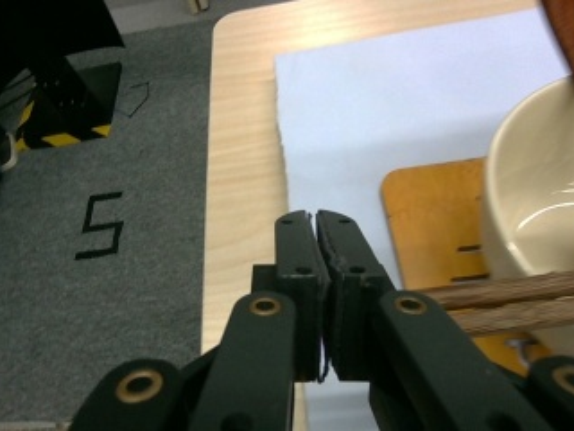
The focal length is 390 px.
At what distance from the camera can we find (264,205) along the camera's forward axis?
24.6 cm

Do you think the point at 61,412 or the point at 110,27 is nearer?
the point at 61,412

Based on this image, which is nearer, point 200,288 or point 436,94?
point 436,94

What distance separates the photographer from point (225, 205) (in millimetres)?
250

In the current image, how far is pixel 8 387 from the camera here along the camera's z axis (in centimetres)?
84.9

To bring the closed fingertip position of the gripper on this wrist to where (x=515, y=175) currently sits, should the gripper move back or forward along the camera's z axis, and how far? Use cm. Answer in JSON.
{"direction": "forward", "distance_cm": 5.3}

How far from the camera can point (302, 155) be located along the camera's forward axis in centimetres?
23.9

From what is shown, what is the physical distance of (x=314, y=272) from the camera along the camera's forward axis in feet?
0.26

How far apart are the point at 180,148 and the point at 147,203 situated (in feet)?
0.66

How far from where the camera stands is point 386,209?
20.8 cm

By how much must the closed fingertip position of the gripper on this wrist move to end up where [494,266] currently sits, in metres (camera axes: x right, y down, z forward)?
(0.065, 0.010, 0.024)

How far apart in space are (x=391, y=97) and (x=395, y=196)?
0.259ft

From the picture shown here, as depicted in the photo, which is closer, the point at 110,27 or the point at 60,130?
the point at 110,27

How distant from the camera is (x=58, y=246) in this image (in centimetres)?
102.5

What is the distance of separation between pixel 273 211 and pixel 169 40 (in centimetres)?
142.6

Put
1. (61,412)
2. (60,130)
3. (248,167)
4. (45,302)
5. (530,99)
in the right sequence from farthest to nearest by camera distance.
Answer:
(60,130) > (45,302) > (61,412) > (248,167) > (530,99)

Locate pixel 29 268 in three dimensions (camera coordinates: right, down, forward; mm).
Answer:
(-675, 139, 1001)

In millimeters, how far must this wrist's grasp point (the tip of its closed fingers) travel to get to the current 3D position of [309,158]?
130

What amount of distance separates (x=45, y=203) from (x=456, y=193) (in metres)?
1.20

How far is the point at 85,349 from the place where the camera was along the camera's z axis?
0.87 meters

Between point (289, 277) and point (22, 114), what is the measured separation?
157.1 centimetres

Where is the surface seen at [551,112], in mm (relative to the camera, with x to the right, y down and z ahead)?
(105, -41, 155)

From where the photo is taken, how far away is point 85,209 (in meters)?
1.08

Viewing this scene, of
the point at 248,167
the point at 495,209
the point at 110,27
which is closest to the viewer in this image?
the point at 495,209

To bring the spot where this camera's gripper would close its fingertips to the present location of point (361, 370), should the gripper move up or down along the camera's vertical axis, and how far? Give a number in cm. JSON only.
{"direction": "down", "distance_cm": 2.4}

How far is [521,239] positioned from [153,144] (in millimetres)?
1140

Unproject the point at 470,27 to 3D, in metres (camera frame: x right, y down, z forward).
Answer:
(0.130, -0.133, 0.276)
